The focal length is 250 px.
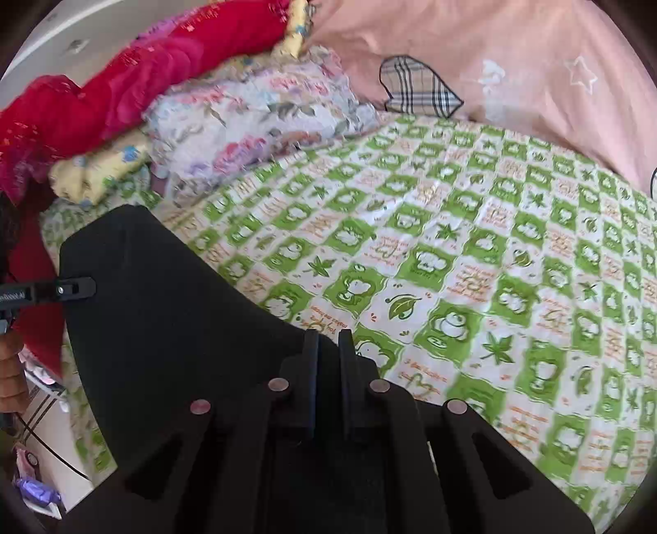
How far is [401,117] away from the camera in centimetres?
36.7

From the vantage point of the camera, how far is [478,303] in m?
0.153

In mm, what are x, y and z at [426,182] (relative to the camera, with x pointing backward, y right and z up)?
(-250, 109, 98)

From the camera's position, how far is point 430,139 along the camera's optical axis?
11.90 inches

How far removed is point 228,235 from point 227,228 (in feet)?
0.040

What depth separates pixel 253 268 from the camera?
0.228 meters

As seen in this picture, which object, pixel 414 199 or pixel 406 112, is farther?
pixel 406 112

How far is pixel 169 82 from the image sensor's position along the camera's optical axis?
26.8 cm

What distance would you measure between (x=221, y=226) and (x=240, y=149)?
0.157 meters

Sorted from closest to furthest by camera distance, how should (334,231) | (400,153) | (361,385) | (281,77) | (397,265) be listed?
1. (361,385)
2. (397,265)
3. (334,231)
4. (400,153)
5. (281,77)

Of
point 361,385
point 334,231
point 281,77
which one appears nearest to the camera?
point 361,385

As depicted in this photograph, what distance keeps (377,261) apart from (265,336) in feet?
0.360

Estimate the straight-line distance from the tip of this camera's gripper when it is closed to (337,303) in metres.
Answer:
0.056

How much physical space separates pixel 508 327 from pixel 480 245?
7.7 centimetres

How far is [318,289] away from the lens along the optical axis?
0.641 ft

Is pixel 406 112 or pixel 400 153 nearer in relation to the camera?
pixel 400 153

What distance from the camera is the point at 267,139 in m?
0.360

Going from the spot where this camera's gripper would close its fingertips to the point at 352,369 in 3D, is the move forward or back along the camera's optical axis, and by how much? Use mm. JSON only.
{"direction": "back", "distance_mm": 42}

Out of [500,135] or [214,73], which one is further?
[214,73]

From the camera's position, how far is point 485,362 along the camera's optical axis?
12.7 cm

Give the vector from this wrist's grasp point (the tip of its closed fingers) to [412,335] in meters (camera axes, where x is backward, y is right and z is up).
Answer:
(-0.023, 0.054, -0.004)

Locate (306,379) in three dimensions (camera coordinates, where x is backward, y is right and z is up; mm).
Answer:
(-81, -7, -37)

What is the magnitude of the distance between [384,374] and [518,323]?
3.99 inches

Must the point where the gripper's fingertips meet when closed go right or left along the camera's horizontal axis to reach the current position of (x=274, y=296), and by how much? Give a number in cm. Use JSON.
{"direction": "left", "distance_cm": 4.3}

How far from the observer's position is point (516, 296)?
14.8 centimetres

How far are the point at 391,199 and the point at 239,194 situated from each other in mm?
199

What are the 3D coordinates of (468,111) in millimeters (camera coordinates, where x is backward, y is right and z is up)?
(-289, 222, 250)
